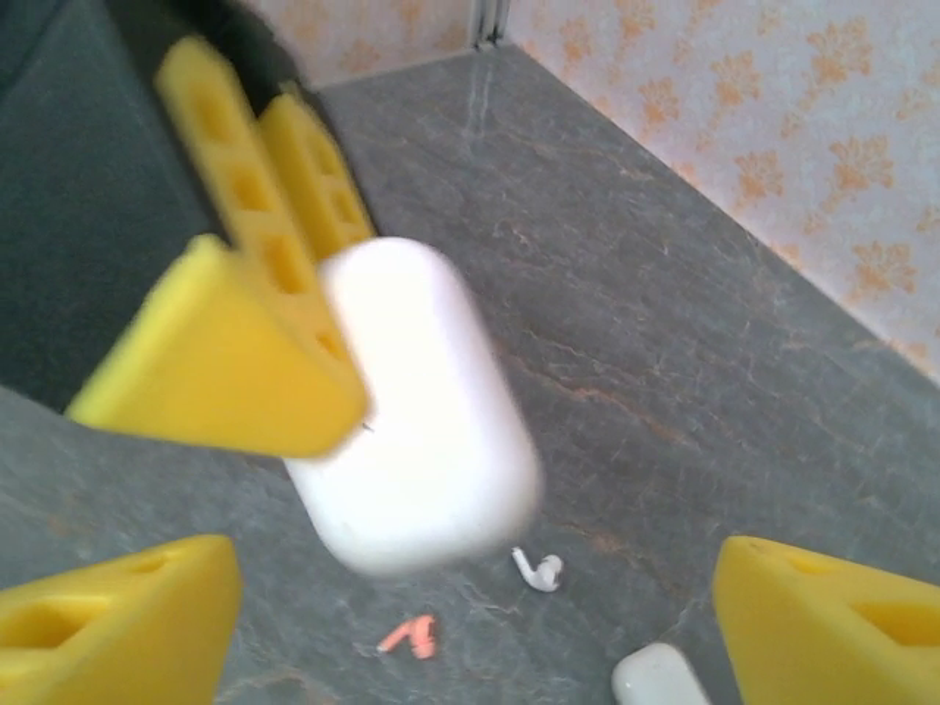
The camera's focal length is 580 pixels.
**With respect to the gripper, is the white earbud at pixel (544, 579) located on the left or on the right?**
right

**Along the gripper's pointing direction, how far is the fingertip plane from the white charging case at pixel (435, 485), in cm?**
0.9

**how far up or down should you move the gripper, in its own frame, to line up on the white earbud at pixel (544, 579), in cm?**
down by 19.9

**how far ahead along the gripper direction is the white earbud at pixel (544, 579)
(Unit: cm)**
17.6

